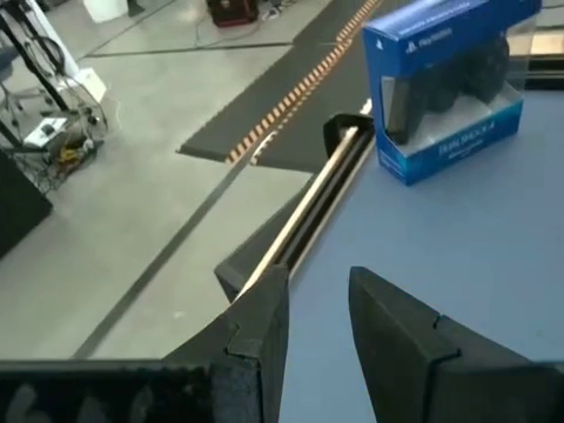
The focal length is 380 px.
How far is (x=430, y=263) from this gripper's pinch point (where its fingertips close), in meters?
0.342

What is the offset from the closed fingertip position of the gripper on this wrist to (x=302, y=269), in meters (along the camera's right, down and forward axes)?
(0.013, 0.049, 0.343)

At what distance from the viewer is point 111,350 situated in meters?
1.728

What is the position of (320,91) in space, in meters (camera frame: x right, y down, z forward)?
(0.289, -0.915, 2.906)

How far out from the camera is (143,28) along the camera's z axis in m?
5.685

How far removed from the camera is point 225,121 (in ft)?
9.863

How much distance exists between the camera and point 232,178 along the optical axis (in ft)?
7.944

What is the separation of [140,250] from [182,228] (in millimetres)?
266

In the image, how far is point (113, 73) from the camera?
4.591m

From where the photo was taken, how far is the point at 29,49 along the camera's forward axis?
3.262 meters

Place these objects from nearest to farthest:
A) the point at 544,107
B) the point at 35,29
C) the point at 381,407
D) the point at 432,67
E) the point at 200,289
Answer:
the point at 381,407
the point at 432,67
the point at 544,107
the point at 200,289
the point at 35,29

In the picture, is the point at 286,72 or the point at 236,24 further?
the point at 236,24

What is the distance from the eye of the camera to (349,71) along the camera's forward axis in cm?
300.8

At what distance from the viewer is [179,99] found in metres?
3.557

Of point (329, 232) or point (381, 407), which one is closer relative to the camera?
point (381, 407)

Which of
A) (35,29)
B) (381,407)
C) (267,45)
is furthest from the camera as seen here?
(267,45)

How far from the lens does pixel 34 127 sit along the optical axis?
11.627 ft

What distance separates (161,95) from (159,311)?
2582mm

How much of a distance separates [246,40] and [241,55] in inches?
16.21

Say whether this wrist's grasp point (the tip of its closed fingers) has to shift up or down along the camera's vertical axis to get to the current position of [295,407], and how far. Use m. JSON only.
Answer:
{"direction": "down", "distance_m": 0.155}

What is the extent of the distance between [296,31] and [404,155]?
3.947m

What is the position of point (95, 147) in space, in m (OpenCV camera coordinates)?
(-1.617, -0.554, 3.310)

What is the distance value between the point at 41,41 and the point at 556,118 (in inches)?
154.30

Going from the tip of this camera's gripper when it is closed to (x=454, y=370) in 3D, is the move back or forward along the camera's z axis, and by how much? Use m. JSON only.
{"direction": "back", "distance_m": 0.055}

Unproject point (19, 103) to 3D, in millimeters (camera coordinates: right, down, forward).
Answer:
(-2682, -1097, 3888)

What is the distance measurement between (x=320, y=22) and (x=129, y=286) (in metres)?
3.297

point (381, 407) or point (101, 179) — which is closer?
point (381, 407)
